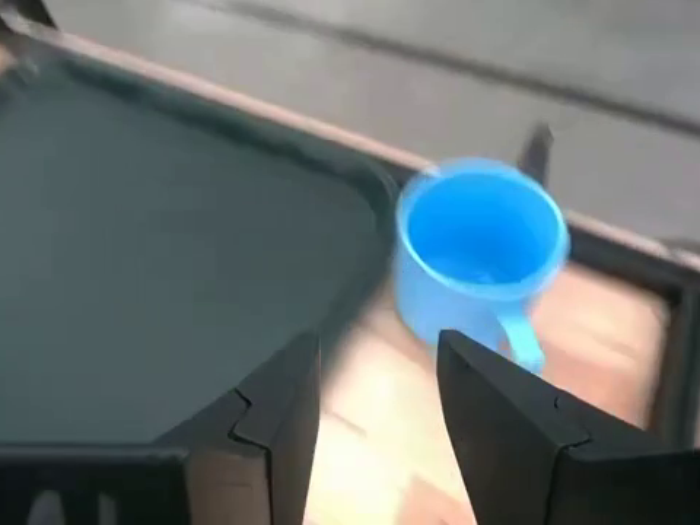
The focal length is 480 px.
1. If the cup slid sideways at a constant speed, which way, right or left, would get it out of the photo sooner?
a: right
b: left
a
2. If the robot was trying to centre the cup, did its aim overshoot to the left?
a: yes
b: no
a
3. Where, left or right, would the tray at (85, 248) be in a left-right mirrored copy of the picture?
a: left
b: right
b
